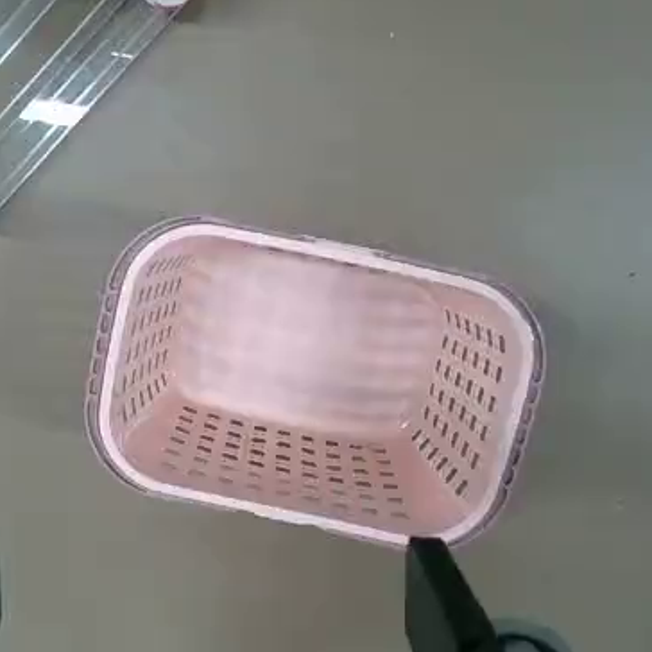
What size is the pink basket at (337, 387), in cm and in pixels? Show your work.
True size ≈ 29.9 cm
Edges: (96, 337), (528, 428)
Size in pixels = √((528 - 96)² + (428 - 337)²) = 441 px
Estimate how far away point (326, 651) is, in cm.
69.5
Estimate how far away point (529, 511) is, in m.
0.66
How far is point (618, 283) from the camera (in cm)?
62.6
